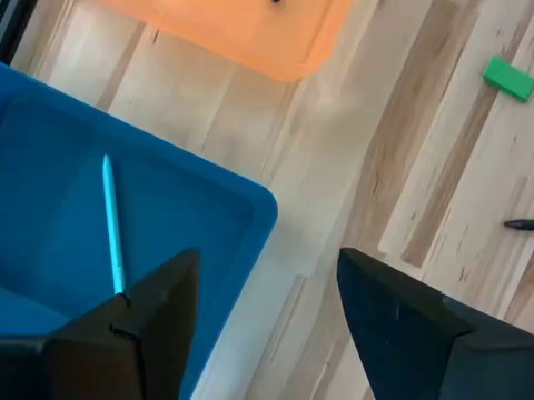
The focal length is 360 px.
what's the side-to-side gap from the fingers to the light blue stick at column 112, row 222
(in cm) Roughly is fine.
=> left by 12
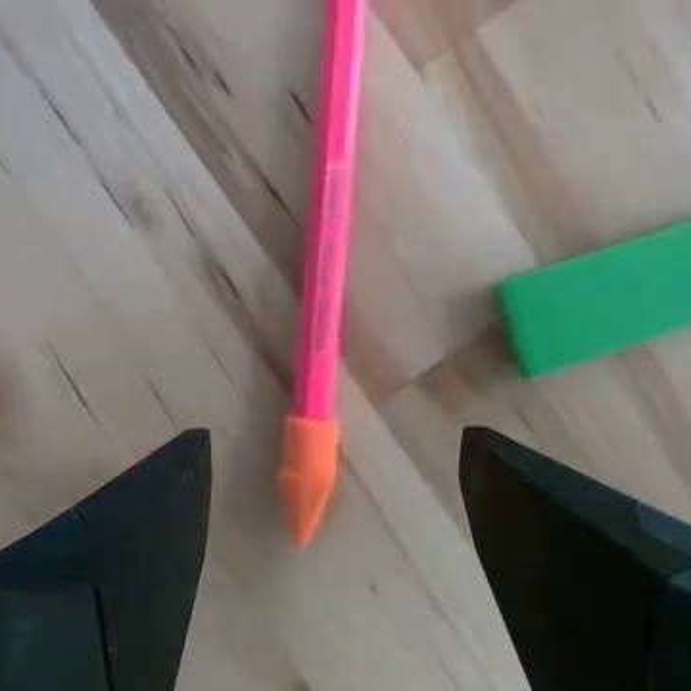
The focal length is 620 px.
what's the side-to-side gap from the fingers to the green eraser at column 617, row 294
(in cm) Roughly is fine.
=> right by 5
